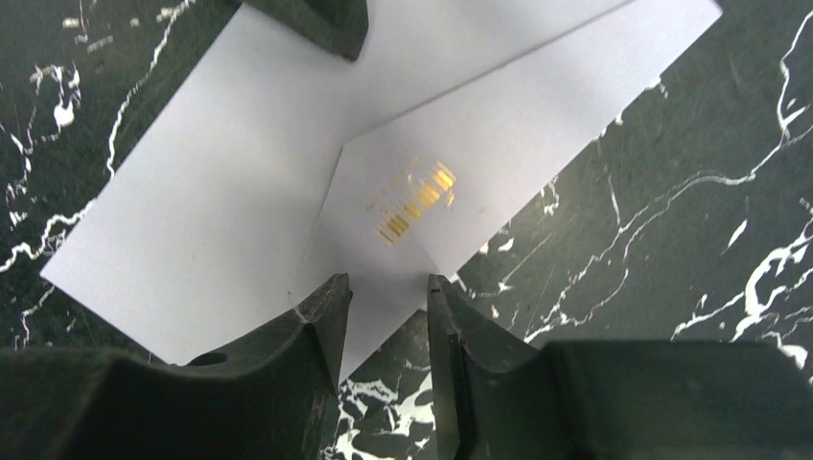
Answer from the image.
- How close are the fingertips to the envelope at pixel (224, 224), distance-wise? (in metres)
- Around 0.060 meters, I'd say.
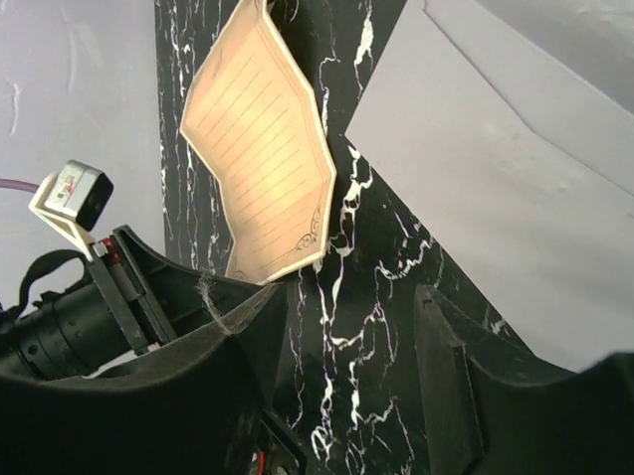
- How close are the fingertips to the envelope at pixel (602, 278), distance-wise? (in metres)
- Around 0.117 meters, I'd say.
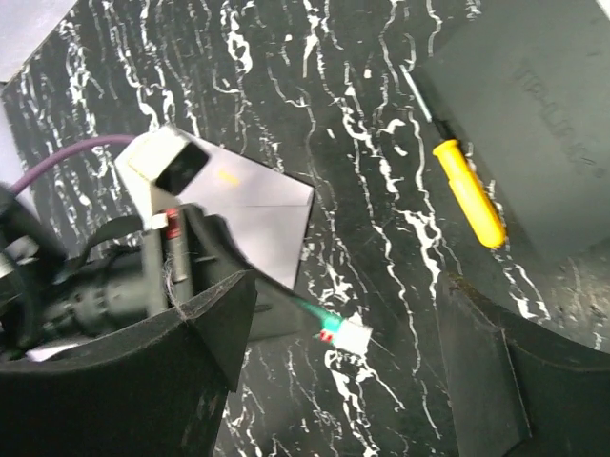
- How close are the fingertips to the yellow-handled screwdriver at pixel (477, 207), distance-wise? (in metres)
- Around 0.167 meters, I'd say.
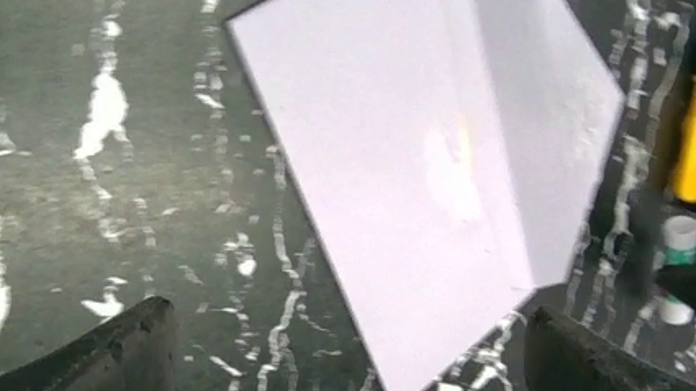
- How close are the fingertips to the glue stick, distance-wise? (in metres)
- Around 0.387 meters, I'd say.
